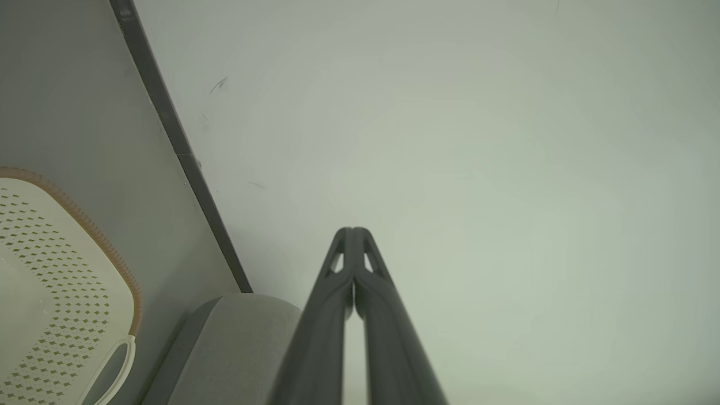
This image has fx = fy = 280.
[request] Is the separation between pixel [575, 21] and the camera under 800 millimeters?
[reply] Yes
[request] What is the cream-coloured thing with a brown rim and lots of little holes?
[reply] It is a basket with a handle.
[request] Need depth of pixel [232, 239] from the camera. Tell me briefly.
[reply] The depth at pixel [232, 239] is 922 millimeters.
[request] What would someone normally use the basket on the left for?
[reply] Holding or carrying things
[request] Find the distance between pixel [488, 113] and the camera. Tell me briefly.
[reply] Pixel [488, 113] is at a depth of 650 millimeters.
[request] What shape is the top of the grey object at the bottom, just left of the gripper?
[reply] Rounded
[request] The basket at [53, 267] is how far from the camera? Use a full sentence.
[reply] Relative to the camera, the basket at [53, 267] sits at a depth of 374 millimeters.
